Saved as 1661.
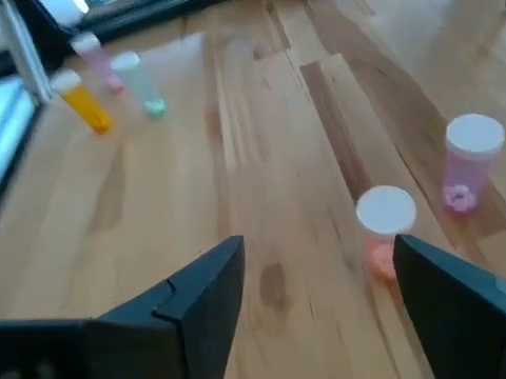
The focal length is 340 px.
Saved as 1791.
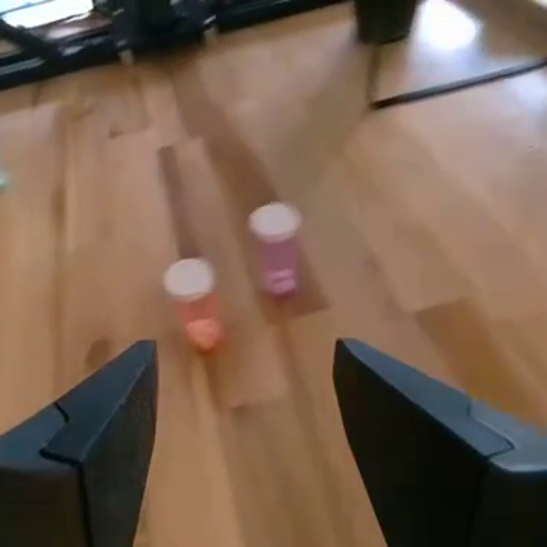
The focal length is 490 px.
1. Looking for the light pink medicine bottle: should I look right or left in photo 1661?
Right.
